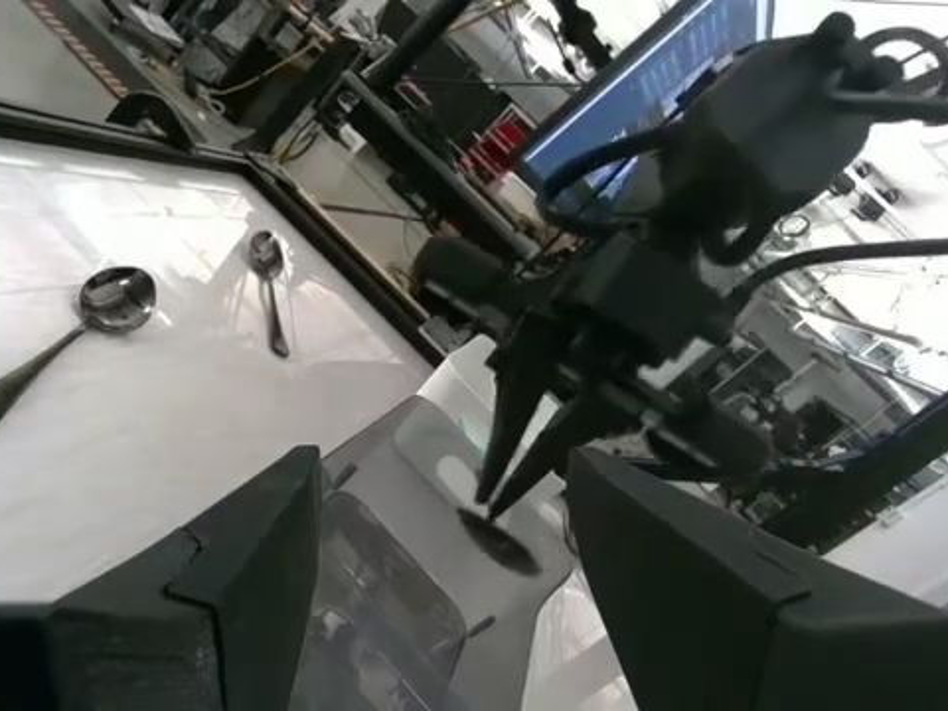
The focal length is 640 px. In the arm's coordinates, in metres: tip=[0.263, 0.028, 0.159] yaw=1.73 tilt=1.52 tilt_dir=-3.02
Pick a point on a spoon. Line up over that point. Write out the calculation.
Spoon: at (119, 289)
Going straight down, the gripper lands: below the picture
Gap right in the picture ≈ -0.092 m
Gap up in the picture ≈ 0.261 m
Picture right, in the arm's axes = (cos(yaw), sin(yaw)) = (cos(1.73), sin(1.73)) = (-0.159, 0.987)
Picture up, in the arm's axes = (-sin(yaw), cos(yaw)) = (-0.987, -0.159)
Move = gap right × picture right + gap up × picture up = -0.092 × (-0.159, 0.987) + 0.261 × (-0.987, -0.159) = (-0.243, -0.132) m
Goal = tip + move = (0.263, 0.028) + (-0.243, -0.132) = (0.020, -0.104) m
Distance to move = √((-0.243)² + (-0.132)²) = 0.277 m
Already lined up (within 0.02 m)? 0.277 ≥ 0.02, so no
